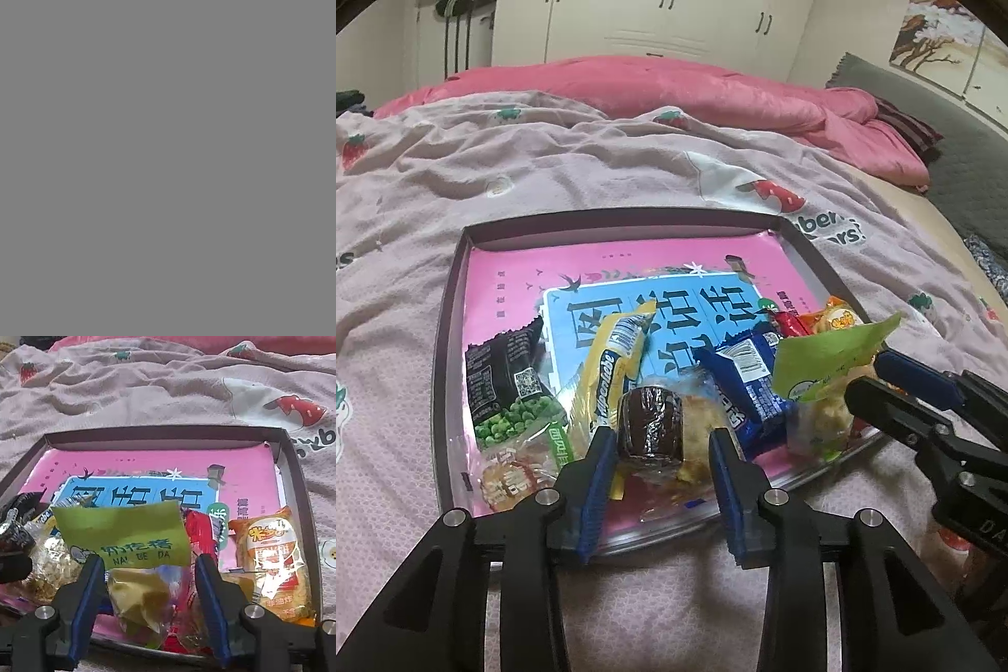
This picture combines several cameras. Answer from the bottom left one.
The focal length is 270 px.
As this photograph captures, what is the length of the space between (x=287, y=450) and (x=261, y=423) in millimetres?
88

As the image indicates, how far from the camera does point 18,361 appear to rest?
571 mm

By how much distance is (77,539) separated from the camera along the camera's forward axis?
0.135m

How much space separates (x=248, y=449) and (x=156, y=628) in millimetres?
211

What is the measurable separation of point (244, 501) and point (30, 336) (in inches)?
87.17

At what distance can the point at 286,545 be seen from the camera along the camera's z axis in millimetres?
161

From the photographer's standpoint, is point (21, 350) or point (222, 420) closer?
point (222, 420)

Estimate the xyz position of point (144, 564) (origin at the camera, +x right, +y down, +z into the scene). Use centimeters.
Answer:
(-1.2, 3.2, 13.7)

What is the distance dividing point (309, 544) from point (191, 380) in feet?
1.007

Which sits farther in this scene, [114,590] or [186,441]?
[186,441]

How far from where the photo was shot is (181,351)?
21.35 inches

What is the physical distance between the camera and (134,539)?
125 mm

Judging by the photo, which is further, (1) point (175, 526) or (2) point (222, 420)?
(2) point (222, 420)

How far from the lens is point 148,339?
531 mm

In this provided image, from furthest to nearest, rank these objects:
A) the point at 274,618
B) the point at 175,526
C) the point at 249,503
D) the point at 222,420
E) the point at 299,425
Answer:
1. the point at 222,420
2. the point at 299,425
3. the point at 249,503
4. the point at 175,526
5. the point at 274,618

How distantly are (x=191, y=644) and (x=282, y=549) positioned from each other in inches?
3.24

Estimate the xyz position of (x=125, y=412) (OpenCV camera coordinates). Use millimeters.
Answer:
(-64, -138, 380)

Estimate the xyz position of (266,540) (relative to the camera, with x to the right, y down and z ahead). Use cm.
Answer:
(6.5, 2.5, 16.8)

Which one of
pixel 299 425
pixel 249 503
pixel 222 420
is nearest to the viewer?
pixel 249 503

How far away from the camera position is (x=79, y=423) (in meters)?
0.381

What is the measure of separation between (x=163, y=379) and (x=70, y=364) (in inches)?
10.45

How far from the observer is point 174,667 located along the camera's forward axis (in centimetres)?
14.4

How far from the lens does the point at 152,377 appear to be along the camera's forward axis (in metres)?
0.459
